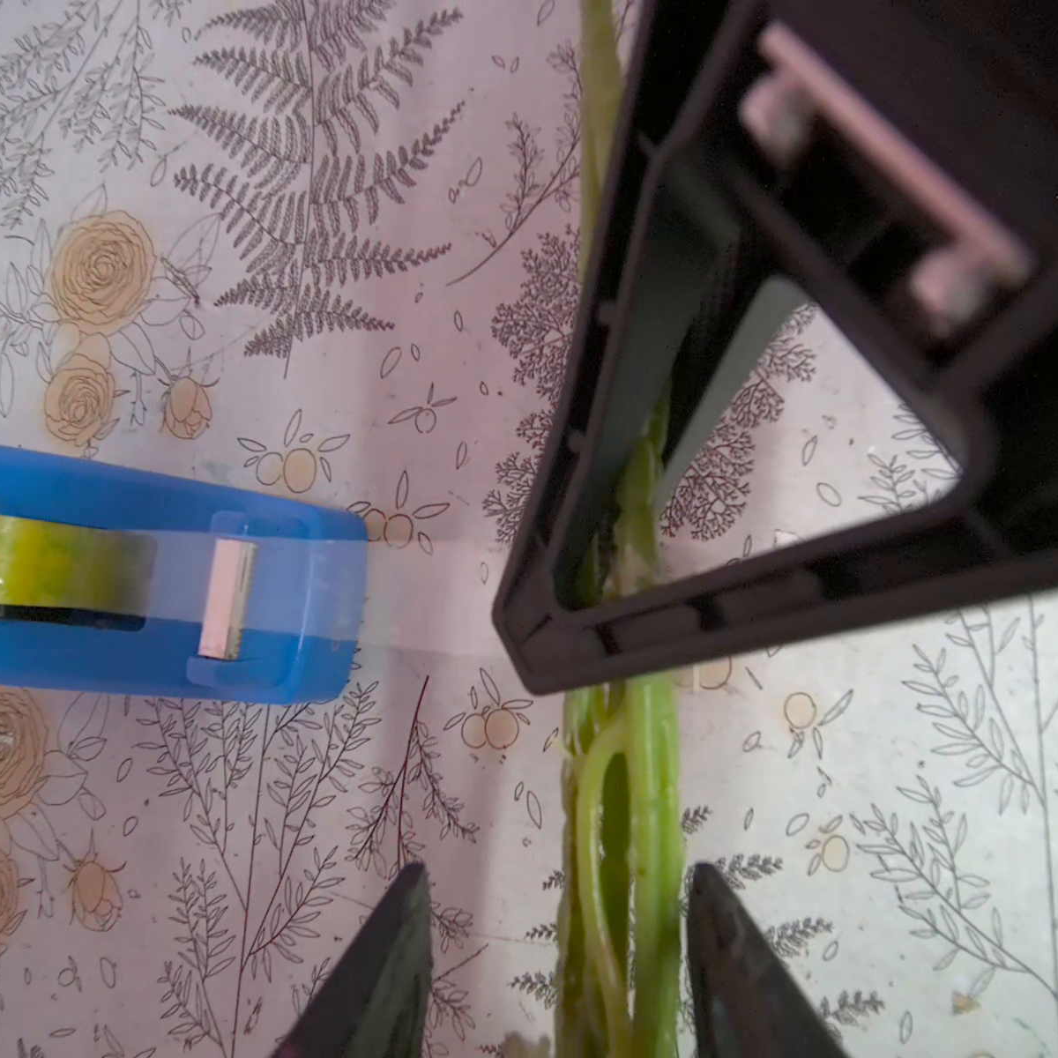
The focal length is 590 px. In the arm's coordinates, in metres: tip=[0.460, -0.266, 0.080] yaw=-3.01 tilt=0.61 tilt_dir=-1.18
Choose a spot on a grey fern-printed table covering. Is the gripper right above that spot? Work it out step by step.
Grey fern-printed table covering: pixel (208, 233)
Spot straight below the gripper: (574, 869)
Gap right in the image: about -0.124 m
Gap up in the image: about 0.155 m
Image right, in the arm's axes = (cos(yaw), sin(yaw)) = (cos(-3.01), sin(-3.01)) = (-0.991, -0.131)
Image up, in the arm's axes = (-sin(yaw), cos(yaw)) = (0.131, -0.991)
Move = gap right * image right + gap up * image up = -0.124 * (-0.991, -0.131) + 0.155 * (0.131, -0.991) = (0.143, -0.137) m
Target = tip + move = (0.460, -0.266) + (0.143, -0.137) = (0.603, -0.403) m
Distance to move = sqrt(0.143^2 + (-0.137)^2) = 0.198 m
Lined up (within 0.02 m)? 0.198 >= 0.02, so no
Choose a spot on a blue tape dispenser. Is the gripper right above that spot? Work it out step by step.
Blue tape dispenser: pixel (19, 567)
Spot straight below the gripper: (574, 869)
Gap right in the image: about -0.125 m
Gap up in the image: about 0.052 m
Image right, in the arm's axes = (cos(yaw), sin(yaw)) = (cos(-3.01), sin(-3.01)) = (-0.991, -0.131)
Image up, in the arm's axes = (-sin(yaw), cos(yaw)) = (0.131, -0.991)
Move = gap right * image right + gap up * image up = -0.125 * (-0.991, -0.131) + 0.052 * (0.131, -0.991) = (0.131, -0.035) m
Target = tip + move = (0.460, -0.266) + (0.131, -0.035) = (0.591, -0.301) m
Distance to move = sqrt(0.131^2 + (-0.035)^2) = 0.136 m
Lined up (within 0.02 m)? 0.136 >= 0.02, so no
